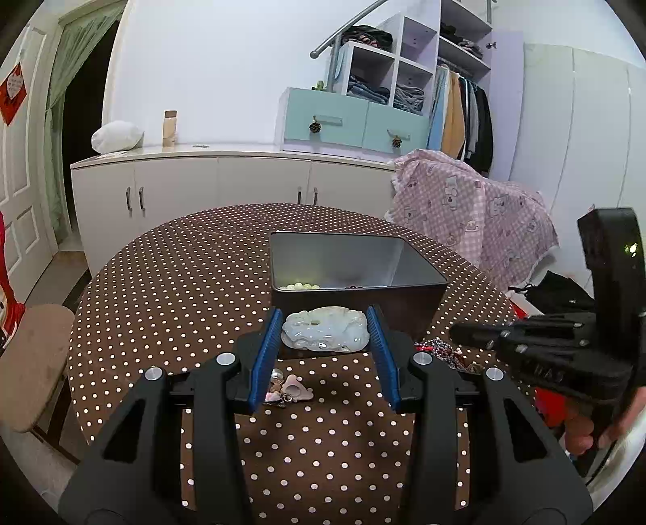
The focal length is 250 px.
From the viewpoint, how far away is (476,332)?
0.492ft

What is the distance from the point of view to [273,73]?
1107 mm

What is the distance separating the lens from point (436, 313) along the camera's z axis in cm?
25.3

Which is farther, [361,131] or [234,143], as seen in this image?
[234,143]

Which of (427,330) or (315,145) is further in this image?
(315,145)

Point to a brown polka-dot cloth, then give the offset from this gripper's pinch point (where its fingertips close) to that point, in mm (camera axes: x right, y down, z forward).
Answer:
(170, 283), offset (-167, 2, 101)

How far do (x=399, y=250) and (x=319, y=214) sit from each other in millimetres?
258

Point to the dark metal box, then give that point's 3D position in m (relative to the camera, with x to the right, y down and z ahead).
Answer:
(355, 263), at (0.033, 0.014, 0.262)

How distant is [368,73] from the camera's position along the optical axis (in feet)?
3.844

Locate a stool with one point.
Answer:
[28, 364]

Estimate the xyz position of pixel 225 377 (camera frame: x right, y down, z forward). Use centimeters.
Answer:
(-3.1, 4.1, 6.7)

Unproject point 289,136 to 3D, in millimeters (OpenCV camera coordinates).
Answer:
(-151, -482, 984)

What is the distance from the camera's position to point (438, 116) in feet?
3.460

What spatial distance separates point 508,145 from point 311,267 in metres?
1.522

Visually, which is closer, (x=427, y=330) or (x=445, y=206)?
(x=427, y=330)

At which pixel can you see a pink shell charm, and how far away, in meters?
[293, 390], 0.148 meters

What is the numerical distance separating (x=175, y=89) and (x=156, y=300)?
4.561 ft

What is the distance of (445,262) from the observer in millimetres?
374

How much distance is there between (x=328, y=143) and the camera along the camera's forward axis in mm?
1049

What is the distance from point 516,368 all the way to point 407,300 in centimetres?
9.7

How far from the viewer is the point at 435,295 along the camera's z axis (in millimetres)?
184

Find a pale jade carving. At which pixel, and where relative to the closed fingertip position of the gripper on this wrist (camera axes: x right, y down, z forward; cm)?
(325, 329), offset (0.1, 0.2, -2.1)
